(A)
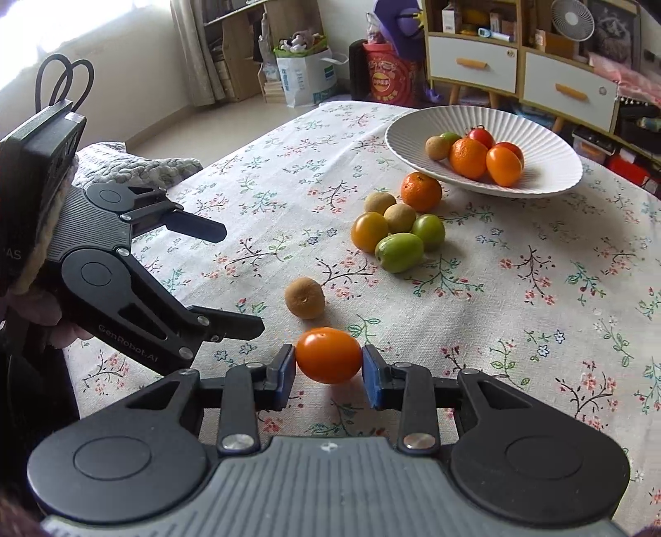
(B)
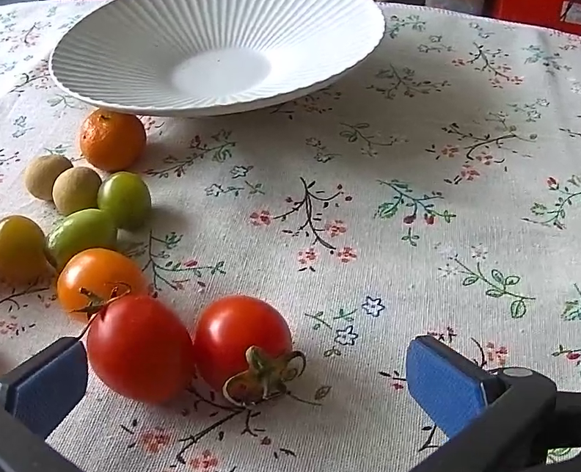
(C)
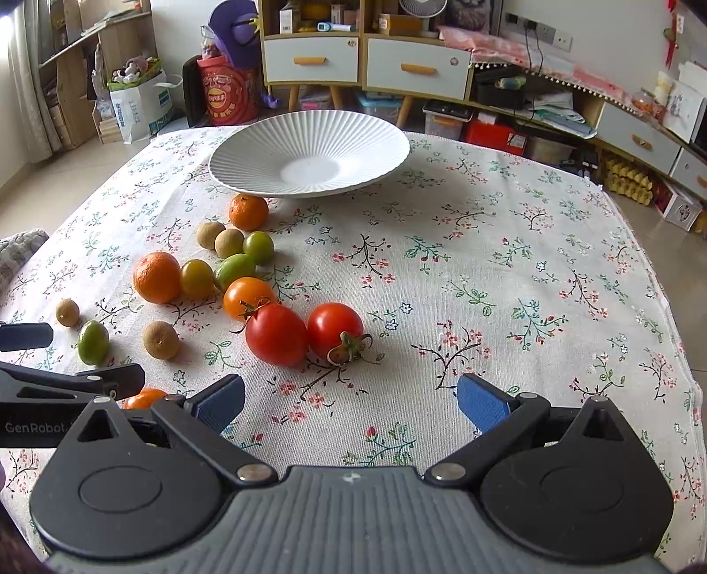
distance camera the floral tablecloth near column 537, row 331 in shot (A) 16.8 cm
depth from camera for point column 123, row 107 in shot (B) 25.2 cm
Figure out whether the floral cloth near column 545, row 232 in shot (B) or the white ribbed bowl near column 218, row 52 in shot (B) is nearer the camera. the floral cloth
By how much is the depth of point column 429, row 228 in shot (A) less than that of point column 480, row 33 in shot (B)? 18.2 cm
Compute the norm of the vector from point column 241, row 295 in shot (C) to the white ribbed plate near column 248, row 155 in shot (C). 20.9 cm
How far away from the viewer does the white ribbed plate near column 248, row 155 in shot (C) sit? 33.6 cm
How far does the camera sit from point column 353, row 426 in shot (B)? 18.6 cm
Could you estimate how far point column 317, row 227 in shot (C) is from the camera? 28.6 cm
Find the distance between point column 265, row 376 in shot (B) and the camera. 17.9 cm
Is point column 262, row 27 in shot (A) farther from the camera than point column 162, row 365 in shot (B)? yes
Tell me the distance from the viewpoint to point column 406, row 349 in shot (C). 21.7 cm
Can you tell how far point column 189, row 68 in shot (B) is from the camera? 35.3 cm
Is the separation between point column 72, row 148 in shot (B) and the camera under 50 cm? yes
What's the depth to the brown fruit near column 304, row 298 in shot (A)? 19.5 cm
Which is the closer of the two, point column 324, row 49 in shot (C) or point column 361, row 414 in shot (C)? point column 361, row 414 in shot (C)
